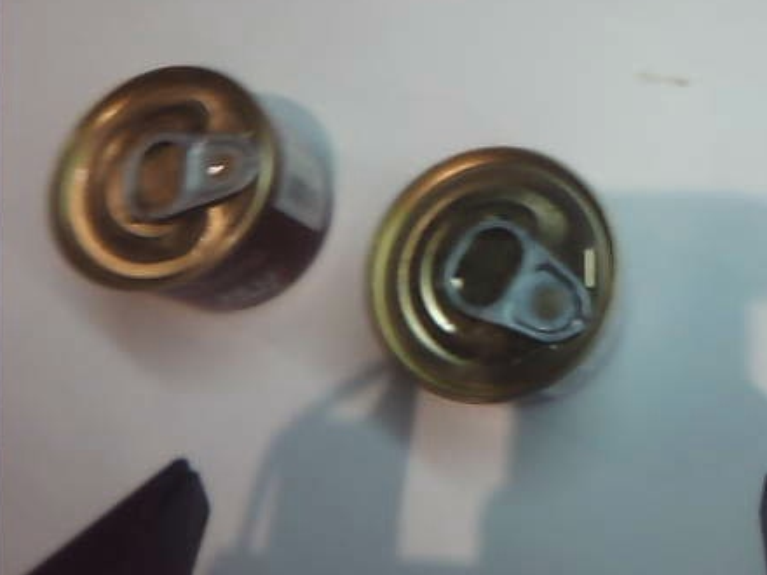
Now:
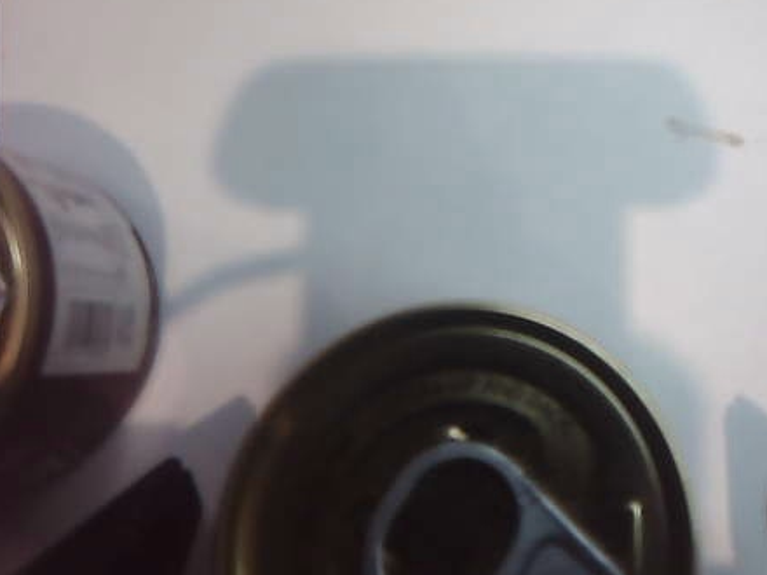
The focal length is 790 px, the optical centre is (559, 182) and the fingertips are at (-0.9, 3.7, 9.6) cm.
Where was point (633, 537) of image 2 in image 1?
[585, 265]
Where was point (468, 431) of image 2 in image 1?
[497, 216]
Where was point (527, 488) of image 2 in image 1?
[528, 241]
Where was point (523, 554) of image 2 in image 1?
[527, 274]
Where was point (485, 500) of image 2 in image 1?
[506, 250]
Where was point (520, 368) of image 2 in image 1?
[526, 183]
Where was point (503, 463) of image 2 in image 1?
[516, 229]
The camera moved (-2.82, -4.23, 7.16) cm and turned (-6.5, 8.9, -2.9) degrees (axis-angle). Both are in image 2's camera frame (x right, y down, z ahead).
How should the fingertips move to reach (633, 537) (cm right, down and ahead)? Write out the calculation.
In image 1: (585, 265)
Lens distortion: small
Corrected for the turn = (585, 265) rotated by (6.5, -8.9, 2.9) degrees = (460, 173)
Disparity in y = 173 − 537 = -364 px
Pixels from centre = 173 − 182 = -9 px
Depth = (focal length × move down − pixels from centre × move ahead) / disparity = (790 × (-4.23) − (-9) × 7.16) / (-364) = (-3341.7 − (-64.44)) / (-364) = -3277.26 / (-364) = 9.0 cm
Right of the camera = (x − centre x) × depth / focal length = (633 − 559) × 9.0 / 790 = 0.8 cm
Down from the camera = (y − centre y) × depth / focal length = (537 − 182) × 9.0 / 790 = 4.0 cm
From the fingertips = (right, down, depth) − fingertips = (0.8, 4.0, 9.0) − (-0.9, 3.7, 9.6) = (1.7, 0.3, -0.6) cm
Is that point where the fingertips would close? yes
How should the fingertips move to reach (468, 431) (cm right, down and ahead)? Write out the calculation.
In image 1: (497, 216)
Lens distortion: small
Corrected for the turn = (497, 216) rotated by (6.5, -8.9, 2.9) degrees = (371, 119)
Disparity in y = 119 − 431 = -312 px
Pixels from centre = 119 − 182 = -63 px
Depth = (focal length × move down − pixels from centre × move ahead) / disparity = (790 × (-4.23) − (-63) × 7.16) / (-312) = (-3341.7 − (-451.08)) / (-312) = -2890.62 / (-312) = 9.3 cm
Right of the camera = (x − centre x) × depth / focal length = (468 − 559) × 9.3 / 790 = -1.1 cm
Down from the camera = (y − centre y) × depth / focal length = (431 − 182) × 9.3 / 790 = 2.9 cm
From the fingertips = (right, down, depth) − fingertips = (-1.1, 2.9, 9.3) − (-0.9, 3.7, 9.6) = (-0.2, -0.8, -0.3) cm
Is that point where the fingertips would close? yes
